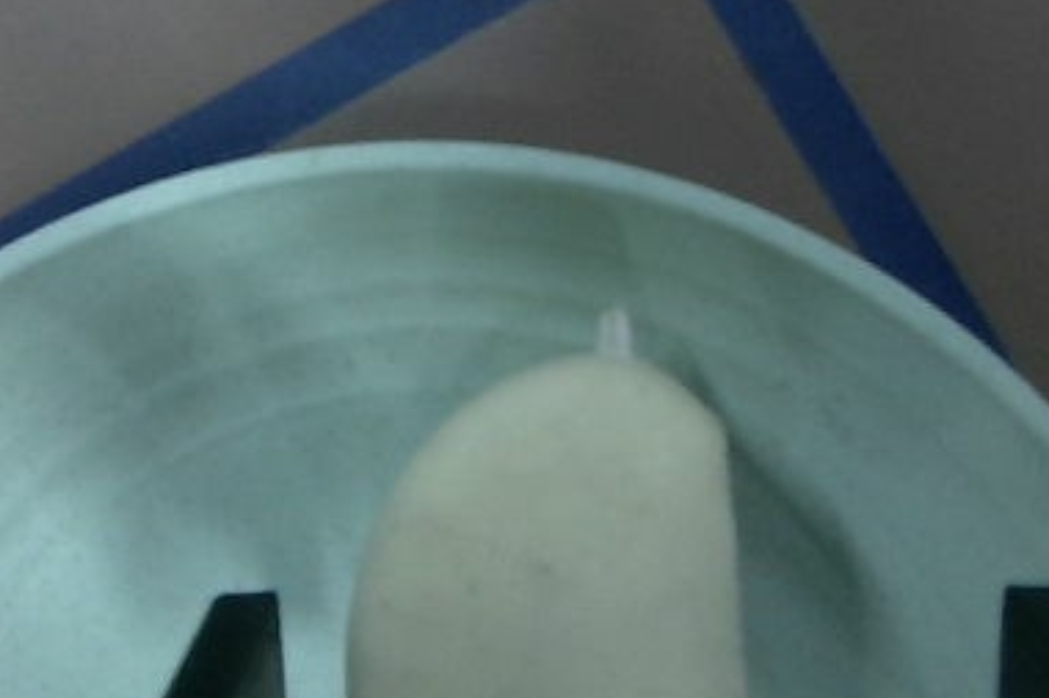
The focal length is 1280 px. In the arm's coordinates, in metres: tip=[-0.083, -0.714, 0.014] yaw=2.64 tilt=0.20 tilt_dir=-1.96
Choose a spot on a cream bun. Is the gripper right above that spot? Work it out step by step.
Cream bun: at (556, 594)
Where the gripper would land: (633, 628)
Error right in the image: about -0.008 m
Error up in the image: about 0.011 m
Image right, in the arm's axes = (cos(yaw), sin(yaw)) = (cos(2.64), sin(2.64)) = (-0.877, 0.481)
Image up, in the arm's axes = (-sin(yaw), cos(yaw)) = (-0.481, -0.877)
Move = error right * image right + error up * image up = -0.008 * (-0.877, 0.481) + 0.011 * (-0.481, -0.877) = (0.002, -0.013) m
Target = tip + move = (-0.083, -0.714) + (0.002, -0.013) = (-0.081, -0.727) m
Distance to move = sqrt(0.002^2 + (-0.013)^2) = 0.013 m
Lined up (within 0.02 m)? 0.013 < 0.02, so yes
